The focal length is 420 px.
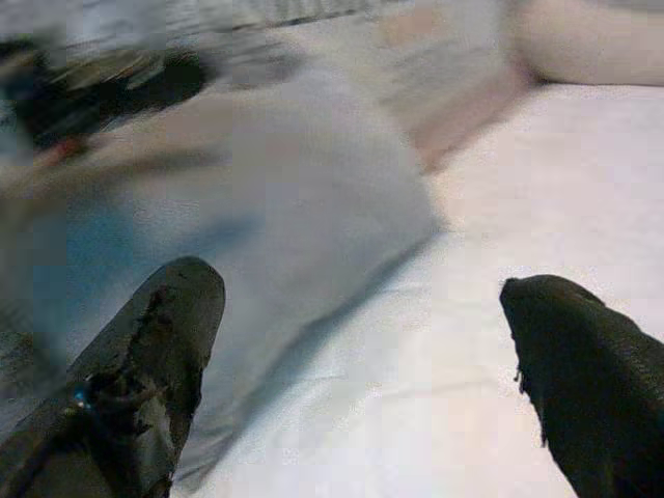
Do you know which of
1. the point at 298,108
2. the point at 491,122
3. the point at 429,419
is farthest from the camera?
the point at 491,122

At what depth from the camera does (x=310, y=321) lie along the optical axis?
0.375 meters

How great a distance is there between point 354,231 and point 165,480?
328 mm

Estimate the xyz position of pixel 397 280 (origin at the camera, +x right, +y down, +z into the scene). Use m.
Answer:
(0.070, 0.035, 0.436)

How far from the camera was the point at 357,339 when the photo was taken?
37.5cm

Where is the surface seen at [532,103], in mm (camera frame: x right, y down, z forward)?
(416, -296, 860)

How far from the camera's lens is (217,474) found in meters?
0.298

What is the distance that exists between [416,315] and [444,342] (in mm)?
40

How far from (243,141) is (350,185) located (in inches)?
4.15

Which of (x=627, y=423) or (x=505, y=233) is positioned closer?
(x=627, y=423)

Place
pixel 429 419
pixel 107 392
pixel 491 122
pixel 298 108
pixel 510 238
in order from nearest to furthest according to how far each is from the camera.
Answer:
pixel 107 392, pixel 429 419, pixel 298 108, pixel 510 238, pixel 491 122

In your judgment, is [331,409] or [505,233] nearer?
[331,409]

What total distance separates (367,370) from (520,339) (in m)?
0.263

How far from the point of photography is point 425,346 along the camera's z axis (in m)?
0.358

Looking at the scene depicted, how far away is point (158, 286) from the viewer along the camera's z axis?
0.264ft

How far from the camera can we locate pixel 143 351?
0.066m

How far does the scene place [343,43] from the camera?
597 mm

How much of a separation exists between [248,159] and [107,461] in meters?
0.283

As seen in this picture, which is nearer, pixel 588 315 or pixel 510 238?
pixel 588 315

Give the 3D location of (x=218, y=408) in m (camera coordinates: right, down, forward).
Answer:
(-0.080, 0.116, 0.304)

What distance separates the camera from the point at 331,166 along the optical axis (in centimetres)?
37.1

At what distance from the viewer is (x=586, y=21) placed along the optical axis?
35.39 inches

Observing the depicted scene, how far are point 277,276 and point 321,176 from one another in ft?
0.315
